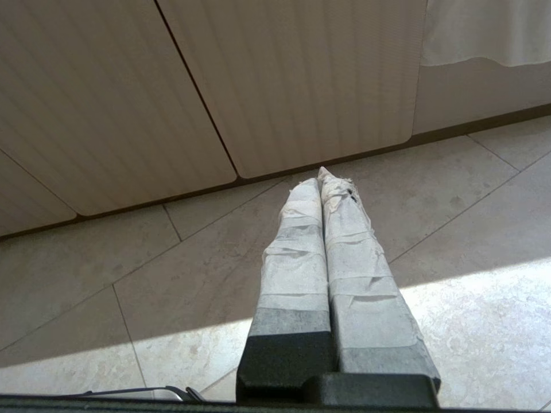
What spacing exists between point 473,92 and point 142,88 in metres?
0.67

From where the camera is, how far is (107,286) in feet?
2.87

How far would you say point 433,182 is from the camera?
2.714 feet

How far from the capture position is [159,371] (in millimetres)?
733

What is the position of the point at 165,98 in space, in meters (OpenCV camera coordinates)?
(-0.202, -0.199, 0.689)

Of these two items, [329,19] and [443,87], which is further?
[443,87]

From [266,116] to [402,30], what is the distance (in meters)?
0.29

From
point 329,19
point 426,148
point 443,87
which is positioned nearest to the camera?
point 329,19

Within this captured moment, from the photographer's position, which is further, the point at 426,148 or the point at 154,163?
the point at 426,148

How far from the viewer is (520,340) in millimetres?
611

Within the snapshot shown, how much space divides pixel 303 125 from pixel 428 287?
41.2 centimetres

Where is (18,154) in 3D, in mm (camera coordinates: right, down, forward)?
(-515, -105, 756)

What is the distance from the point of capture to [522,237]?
711 mm

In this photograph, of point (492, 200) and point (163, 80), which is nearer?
point (163, 80)

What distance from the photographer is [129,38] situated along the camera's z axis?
1.926 feet

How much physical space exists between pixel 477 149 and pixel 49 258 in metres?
1.09

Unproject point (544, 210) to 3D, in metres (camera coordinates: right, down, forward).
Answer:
(0.555, 0.009, 0.731)

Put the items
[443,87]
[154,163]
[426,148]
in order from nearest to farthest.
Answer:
[443,87] < [154,163] < [426,148]

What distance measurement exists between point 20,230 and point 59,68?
0.54 m

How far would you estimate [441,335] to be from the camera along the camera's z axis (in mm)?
645

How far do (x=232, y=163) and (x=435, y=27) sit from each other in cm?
48.8

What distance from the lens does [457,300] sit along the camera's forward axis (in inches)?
26.48

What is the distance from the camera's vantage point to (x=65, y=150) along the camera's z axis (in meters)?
0.77
